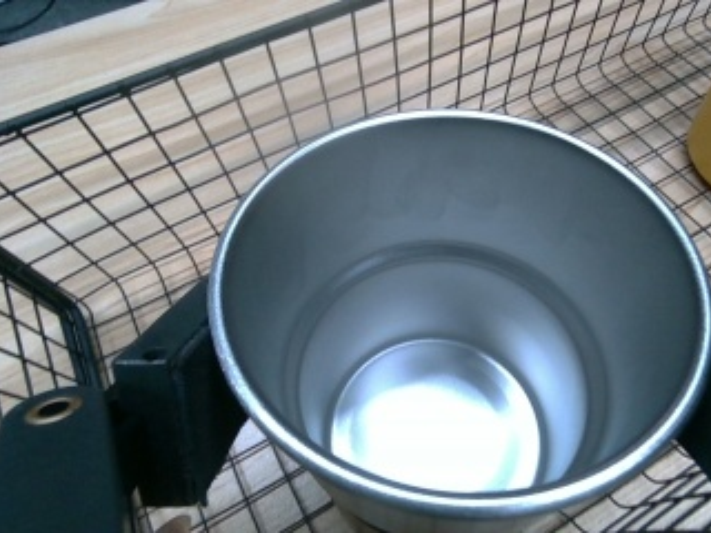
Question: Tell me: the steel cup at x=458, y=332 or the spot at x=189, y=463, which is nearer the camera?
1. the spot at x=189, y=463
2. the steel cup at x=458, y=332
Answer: 1

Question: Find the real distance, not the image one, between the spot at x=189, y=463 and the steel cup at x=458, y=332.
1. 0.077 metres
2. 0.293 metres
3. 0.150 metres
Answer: 1

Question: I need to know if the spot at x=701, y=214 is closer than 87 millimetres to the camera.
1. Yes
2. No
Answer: 2

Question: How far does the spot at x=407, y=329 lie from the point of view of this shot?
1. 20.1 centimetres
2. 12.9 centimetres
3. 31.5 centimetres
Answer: 2

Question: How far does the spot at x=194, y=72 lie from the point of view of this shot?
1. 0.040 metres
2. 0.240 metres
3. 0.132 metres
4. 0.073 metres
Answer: 2

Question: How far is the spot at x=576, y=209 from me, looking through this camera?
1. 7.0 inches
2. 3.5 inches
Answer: 2

